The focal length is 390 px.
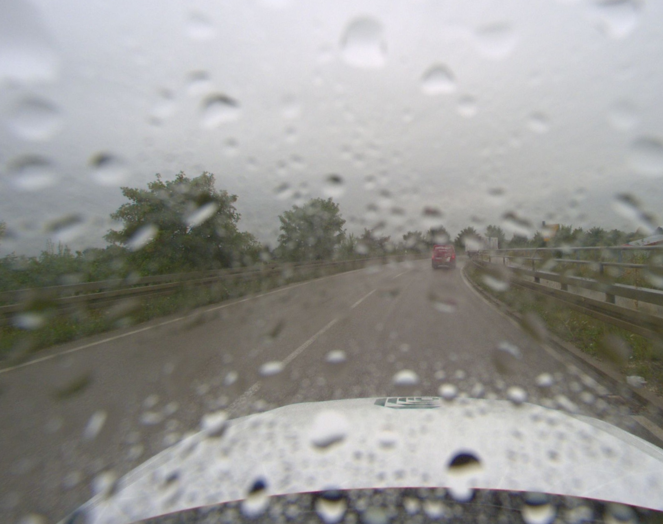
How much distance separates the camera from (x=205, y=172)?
62.3 feet

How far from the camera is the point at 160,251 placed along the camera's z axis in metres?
17.8

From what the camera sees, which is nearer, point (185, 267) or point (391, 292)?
point (391, 292)

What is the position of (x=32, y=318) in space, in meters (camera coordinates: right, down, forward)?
(-4.91, 0.92, 7.73)

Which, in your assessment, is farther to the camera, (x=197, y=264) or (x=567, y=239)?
(x=567, y=239)

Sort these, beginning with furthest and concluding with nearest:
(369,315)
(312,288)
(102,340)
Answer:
(312,288)
(369,315)
(102,340)

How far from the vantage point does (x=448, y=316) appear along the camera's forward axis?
28.6 ft

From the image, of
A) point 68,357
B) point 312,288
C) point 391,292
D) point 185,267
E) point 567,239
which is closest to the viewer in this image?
point 68,357

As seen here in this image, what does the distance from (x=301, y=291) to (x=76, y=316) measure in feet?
23.5

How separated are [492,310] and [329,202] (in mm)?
26294

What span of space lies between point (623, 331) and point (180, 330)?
7718mm

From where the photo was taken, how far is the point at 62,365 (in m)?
6.28

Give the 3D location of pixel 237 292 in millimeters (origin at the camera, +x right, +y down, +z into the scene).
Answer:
(-2944, 972, 13844)

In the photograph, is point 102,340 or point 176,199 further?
point 176,199

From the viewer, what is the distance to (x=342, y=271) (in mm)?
26465

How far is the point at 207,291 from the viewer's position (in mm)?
12003

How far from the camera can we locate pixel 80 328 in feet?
26.2

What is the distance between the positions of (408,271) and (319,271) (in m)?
6.99

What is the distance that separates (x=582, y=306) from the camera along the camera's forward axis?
606cm

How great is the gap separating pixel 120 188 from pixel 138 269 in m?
3.35

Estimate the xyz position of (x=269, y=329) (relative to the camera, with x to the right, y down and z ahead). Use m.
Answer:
(-1.12, 1.30, 8.11)

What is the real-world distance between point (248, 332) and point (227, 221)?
11420 mm

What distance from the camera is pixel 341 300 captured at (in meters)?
11.8
